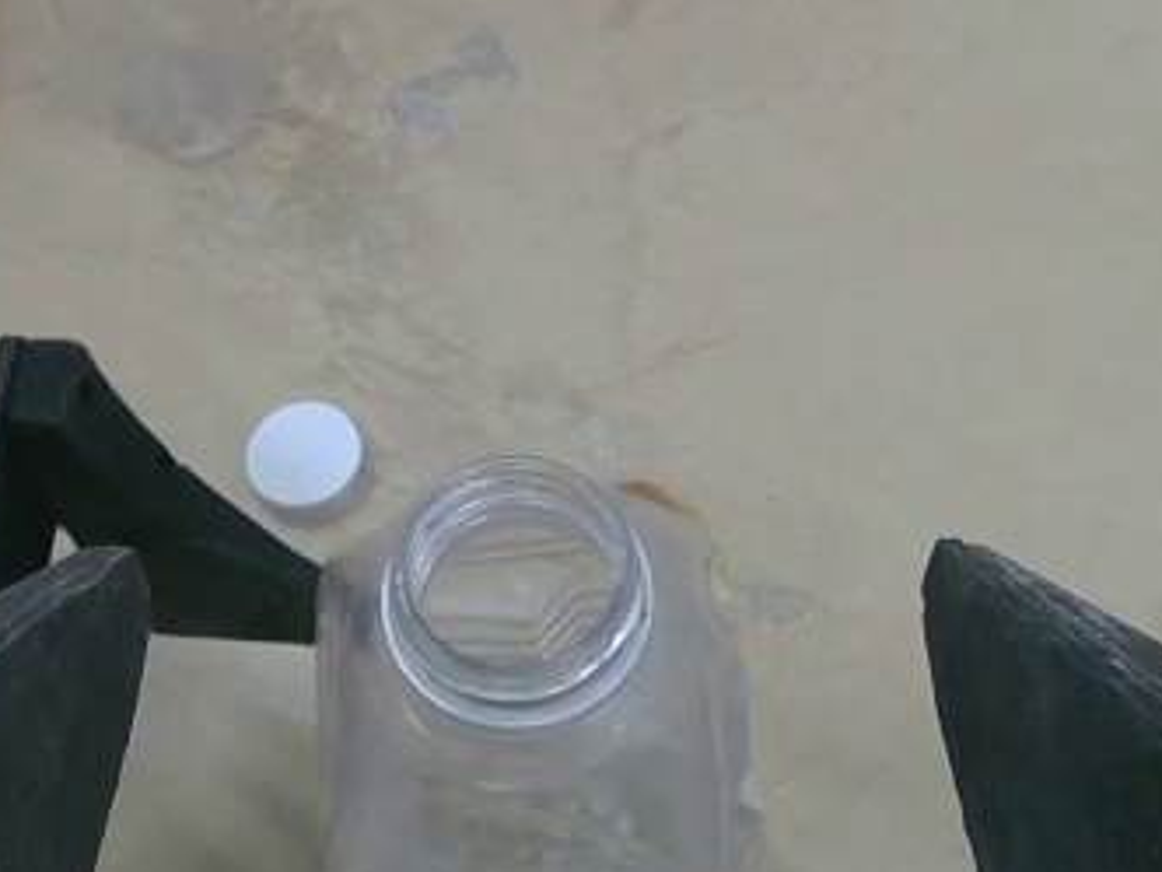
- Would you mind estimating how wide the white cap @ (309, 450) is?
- approximately 1.5 inches
